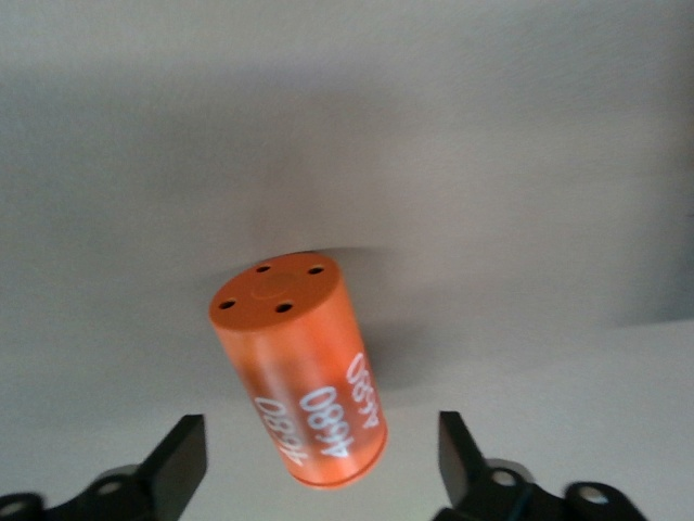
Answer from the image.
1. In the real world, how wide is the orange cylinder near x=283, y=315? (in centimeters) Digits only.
4
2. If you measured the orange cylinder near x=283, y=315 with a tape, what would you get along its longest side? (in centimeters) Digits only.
9
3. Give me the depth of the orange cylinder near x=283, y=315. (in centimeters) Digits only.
13
